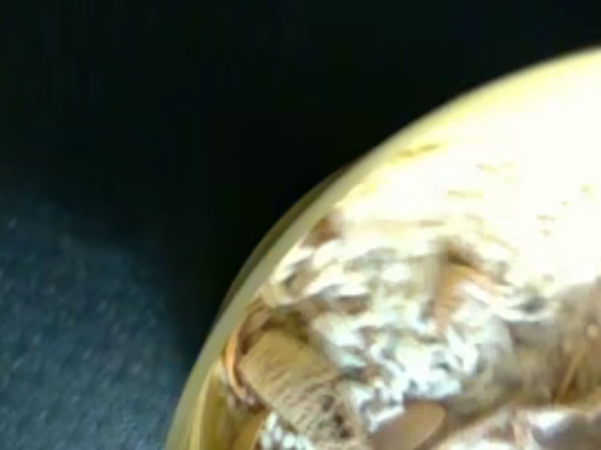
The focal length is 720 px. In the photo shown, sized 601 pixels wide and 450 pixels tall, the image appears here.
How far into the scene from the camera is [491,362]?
10.9 cm

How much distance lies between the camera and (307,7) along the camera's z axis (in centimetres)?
12.1

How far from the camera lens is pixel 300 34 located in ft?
0.400

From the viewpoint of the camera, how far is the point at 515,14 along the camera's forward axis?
129 mm

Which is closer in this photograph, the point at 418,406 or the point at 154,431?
the point at 418,406

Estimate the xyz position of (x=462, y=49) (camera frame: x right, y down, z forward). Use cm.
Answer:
(2.6, -2.9, 12.8)

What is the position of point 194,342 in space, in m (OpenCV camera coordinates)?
(-0.019, 0.021, 0.129)

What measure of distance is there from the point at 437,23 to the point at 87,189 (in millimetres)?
65

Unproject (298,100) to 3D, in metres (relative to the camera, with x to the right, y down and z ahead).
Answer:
(-0.001, -0.021, 0.124)

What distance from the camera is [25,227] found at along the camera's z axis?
118mm

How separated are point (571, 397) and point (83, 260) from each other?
0.257 feet

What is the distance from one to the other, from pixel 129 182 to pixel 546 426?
7.3 centimetres

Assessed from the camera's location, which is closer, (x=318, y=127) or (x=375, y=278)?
(x=375, y=278)

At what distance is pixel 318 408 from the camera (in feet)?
0.336

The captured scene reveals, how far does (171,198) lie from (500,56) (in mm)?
60

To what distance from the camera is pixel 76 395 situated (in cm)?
12.6

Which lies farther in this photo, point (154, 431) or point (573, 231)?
point (154, 431)

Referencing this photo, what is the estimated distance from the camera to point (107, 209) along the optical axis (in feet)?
0.395

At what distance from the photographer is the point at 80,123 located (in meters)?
0.116
